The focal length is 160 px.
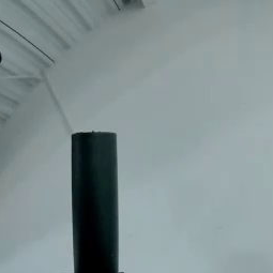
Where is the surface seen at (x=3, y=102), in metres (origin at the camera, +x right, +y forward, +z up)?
(-1.222, 1.279, 0.418)

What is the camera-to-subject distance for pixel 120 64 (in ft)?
3.595

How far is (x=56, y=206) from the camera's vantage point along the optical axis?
85.3 cm

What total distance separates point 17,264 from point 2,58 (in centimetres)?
171.1

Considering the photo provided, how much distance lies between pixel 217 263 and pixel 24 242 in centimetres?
126.4

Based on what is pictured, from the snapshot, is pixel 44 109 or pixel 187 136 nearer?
pixel 187 136

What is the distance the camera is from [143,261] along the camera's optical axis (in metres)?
0.609

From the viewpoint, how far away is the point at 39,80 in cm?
137.3

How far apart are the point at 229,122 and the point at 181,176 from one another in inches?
13.44

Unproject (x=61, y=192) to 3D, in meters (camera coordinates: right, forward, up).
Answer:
(-0.460, 0.878, -0.328)

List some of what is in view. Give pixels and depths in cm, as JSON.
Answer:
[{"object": "dark nozzle tube", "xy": [94, 225], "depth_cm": 7.8}]

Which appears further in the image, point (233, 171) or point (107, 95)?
point (107, 95)

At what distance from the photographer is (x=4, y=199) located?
40.71 inches

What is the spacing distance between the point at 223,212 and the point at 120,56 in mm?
1098

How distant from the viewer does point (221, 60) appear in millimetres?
900

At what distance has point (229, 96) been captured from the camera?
0.808 meters

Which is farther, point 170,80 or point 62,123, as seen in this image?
point 62,123

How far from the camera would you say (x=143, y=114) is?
2.957ft
